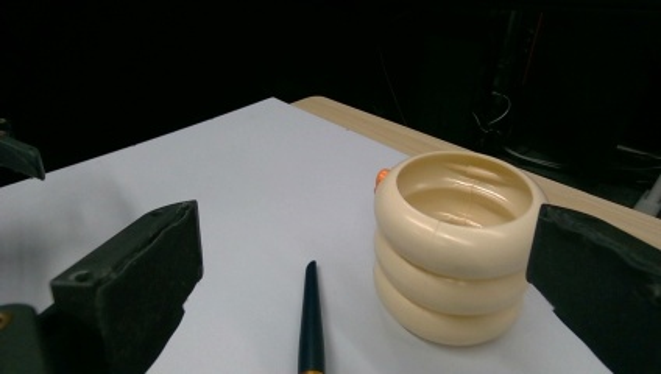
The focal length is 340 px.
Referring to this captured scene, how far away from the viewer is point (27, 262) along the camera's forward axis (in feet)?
1.03

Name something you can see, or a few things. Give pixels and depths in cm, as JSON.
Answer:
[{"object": "cream ringed cup", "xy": [452, 246], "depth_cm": 17.3}]

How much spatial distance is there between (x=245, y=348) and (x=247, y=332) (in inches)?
0.45

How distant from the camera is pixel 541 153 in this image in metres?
1.44

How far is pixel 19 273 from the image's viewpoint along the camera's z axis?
0.30 meters

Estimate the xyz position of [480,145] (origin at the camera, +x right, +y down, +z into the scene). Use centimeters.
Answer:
(66.8, -18.7, 148.7)

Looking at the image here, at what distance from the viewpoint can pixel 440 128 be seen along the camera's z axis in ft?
4.59

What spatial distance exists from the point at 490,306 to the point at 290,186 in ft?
0.80

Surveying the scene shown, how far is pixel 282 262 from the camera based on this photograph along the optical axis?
28.9 cm

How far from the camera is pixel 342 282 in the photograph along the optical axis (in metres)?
0.27

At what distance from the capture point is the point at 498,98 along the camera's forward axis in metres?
1.41

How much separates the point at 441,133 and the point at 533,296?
4.081 feet

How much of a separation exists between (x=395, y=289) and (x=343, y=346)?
0.171 ft

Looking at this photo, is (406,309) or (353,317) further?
(353,317)

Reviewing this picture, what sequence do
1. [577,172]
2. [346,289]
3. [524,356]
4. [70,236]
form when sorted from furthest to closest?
1. [577,172]
2. [70,236]
3. [346,289]
4. [524,356]

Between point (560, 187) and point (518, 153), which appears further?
point (518, 153)

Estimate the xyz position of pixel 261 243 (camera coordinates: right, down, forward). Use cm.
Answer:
(-6.3, 5.1, 31.1)

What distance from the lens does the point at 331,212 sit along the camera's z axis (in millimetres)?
338
